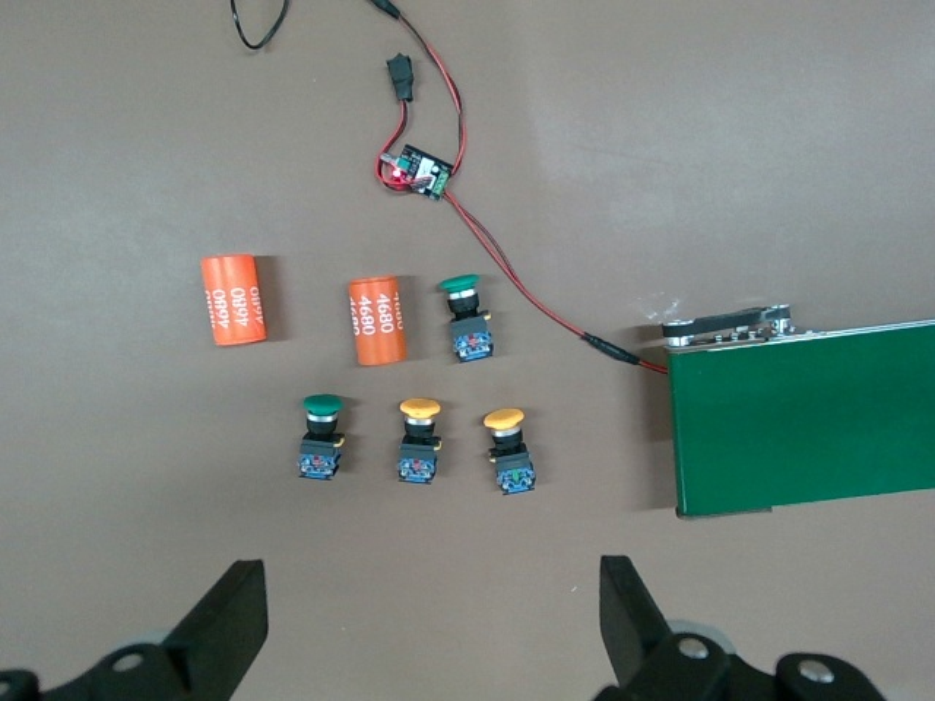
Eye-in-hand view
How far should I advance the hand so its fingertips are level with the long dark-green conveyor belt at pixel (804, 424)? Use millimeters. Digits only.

322

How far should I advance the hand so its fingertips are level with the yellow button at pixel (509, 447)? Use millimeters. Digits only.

377

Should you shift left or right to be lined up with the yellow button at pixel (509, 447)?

right

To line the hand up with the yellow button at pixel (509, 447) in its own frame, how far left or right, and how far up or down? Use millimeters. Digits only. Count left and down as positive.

-45, 58

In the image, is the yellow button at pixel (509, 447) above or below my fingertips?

above

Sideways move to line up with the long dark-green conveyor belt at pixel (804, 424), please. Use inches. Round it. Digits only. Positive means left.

-12

